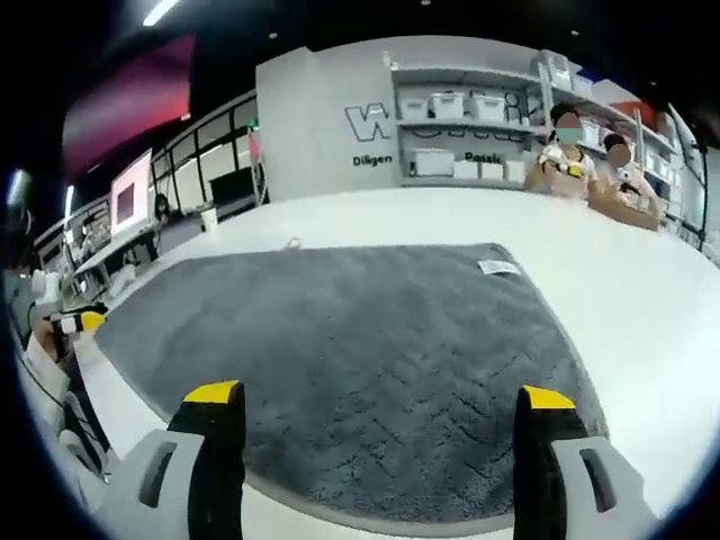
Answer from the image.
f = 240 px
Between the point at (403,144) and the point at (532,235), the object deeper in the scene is the point at (403,144).
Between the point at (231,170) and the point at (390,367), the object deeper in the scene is the point at (231,170).
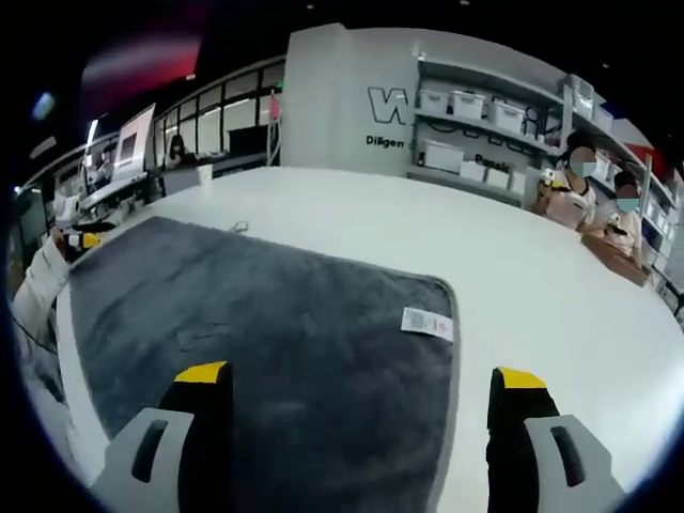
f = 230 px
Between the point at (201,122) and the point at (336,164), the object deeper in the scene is the point at (201,122).
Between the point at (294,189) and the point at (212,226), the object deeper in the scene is the point at (294,189).
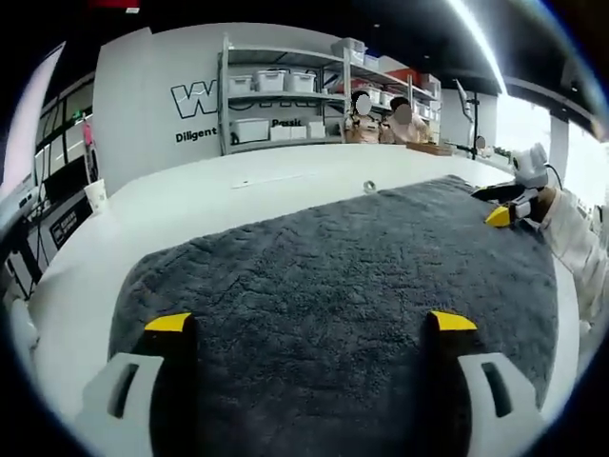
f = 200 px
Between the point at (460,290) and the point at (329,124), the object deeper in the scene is the point at (329,124).
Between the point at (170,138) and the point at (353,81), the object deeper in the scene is the point at (353,81).
